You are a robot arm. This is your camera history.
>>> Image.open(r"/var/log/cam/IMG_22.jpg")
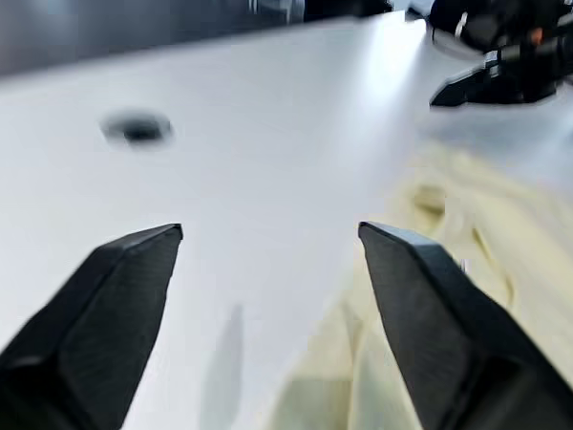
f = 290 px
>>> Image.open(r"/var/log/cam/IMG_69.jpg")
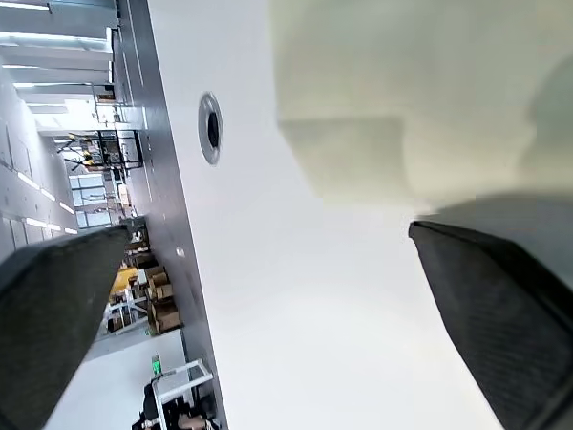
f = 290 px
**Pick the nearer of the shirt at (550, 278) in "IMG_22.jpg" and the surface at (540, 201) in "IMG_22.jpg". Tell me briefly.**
It looks like the shirt at (550, 278) in "IMG_22.jpg" is nearer.

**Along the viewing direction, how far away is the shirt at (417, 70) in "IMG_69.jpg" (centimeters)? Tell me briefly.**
Roughly 8.8 centimetres.

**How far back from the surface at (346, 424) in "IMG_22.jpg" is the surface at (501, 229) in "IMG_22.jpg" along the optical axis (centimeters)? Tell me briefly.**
Close to 11.7 centimetres.

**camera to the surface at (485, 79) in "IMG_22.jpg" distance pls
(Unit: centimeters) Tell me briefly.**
It's about 30.8 centimetres away.

